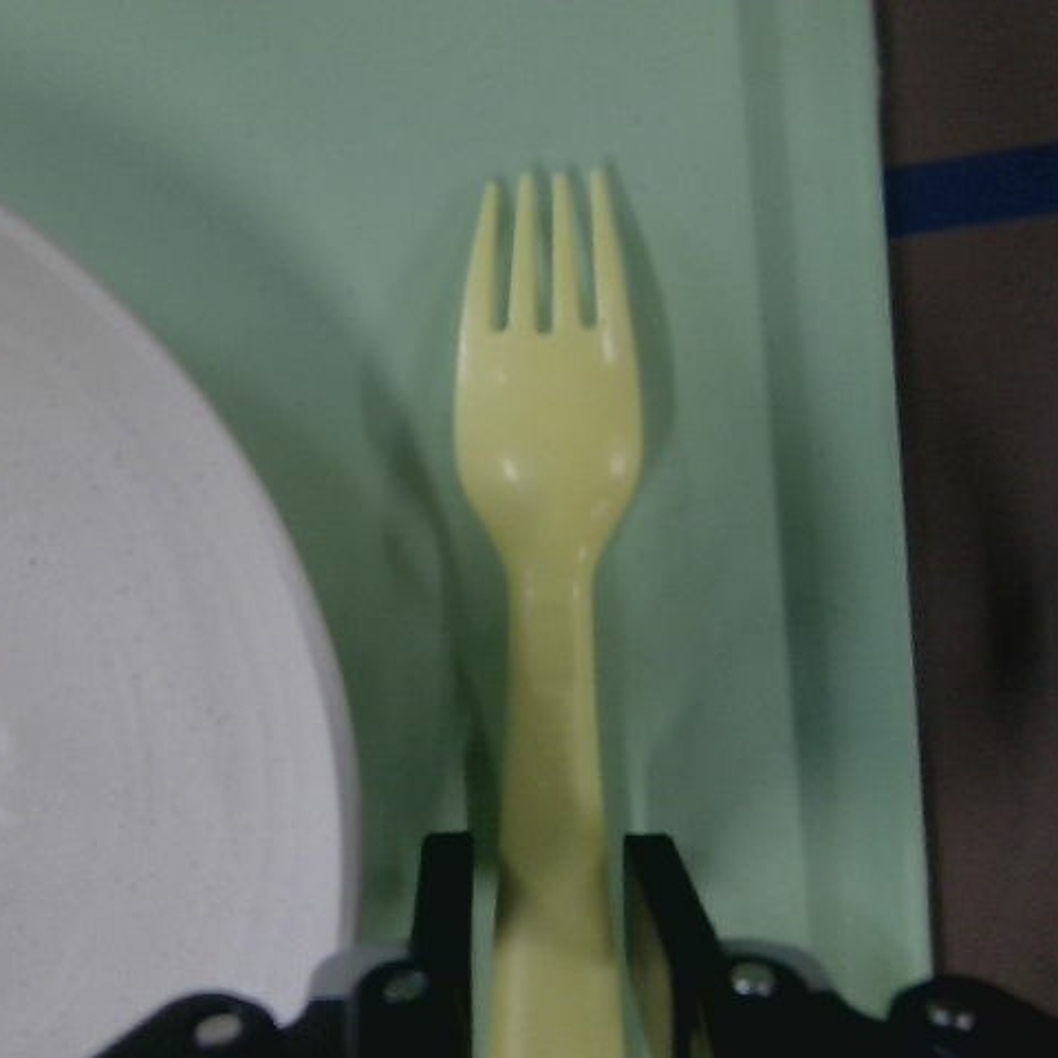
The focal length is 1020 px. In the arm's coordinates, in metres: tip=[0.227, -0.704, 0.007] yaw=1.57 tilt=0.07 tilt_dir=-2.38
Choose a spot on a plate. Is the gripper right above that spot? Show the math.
Plate: pixel (58, 761)
Where the gripper would land: (548, 900)
Offset right in the image ≈ -0.078 m
Offset up in the image ≈ 0.022 m
Image right, in the arm's axes = (cos(yaw), sin(yaw)) = (cos(1.57), sin(1.57)) = (0.001, 1.000)
Image up, in the arm's axes = (-sin(yaw), cos(yaw)) = (-1.000, 0.001)
Move = offset right × image right + offset up × image up = -0.078 × (0.001, 1.000) + 0.022 × (-1.000, 0.001) = (-0.022, -0.078) m
Goal = tip + move = (0.227, -0.704) + (-0.022, -0.078) = (0.205, -0.782) m
Length of the move = √((-0.022)² + (-0.078)²) = 0.081 m
Lined up (within 0.02 m)? 0.081 ≥ 0.02, so no
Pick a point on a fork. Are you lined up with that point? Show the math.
Fork: pixel (547, 430)
Where the gripper would land: (548, 900)
Offset right in the image ≈ 0.001 m
Offset up in the image ≈ 0.073 m
Image right, in the arm's axes = (cos(yaw), sin(yaw)) = (cos(1.57), sin(1.57)) = (0.001, 1.000)
Image up, in the arm's axes = (-sin(yaw), cos(yaw)) = (-1.000, 0.001)
Move = offset right × image right + offset up × image up = 0.001 × (0.001, 1.000) + 0.073 × (-1.000, 0.001) = (-0.073, 0.001) m
Goal = tip + move = (0.227, -0.704) + (-0.073, 0.001) = (0.154, -0.703) m
Length of the move = √((-0.073)² + 0.001²) = 0.073 m
Lined up (within 0.02 m)? 0.073 ≥ 0.02, so no
